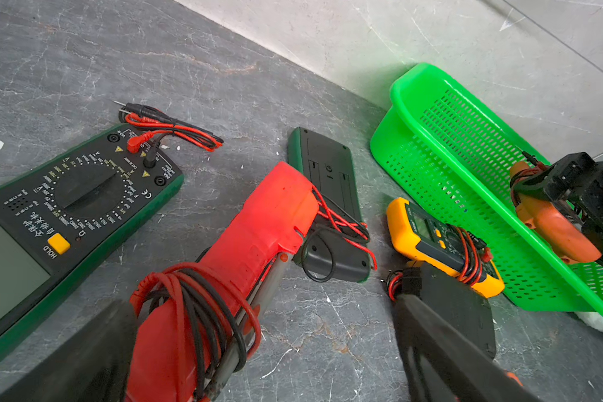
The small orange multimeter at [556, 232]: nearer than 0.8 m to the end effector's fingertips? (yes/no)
Yes.
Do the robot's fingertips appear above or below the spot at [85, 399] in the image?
Above.
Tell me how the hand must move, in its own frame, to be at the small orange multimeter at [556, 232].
Right 0.364 m, down 0.144 m and forward 0.208 m.
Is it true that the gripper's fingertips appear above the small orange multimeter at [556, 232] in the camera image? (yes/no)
No.
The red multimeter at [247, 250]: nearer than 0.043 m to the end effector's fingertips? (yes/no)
No.
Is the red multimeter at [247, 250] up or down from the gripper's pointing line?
Down.
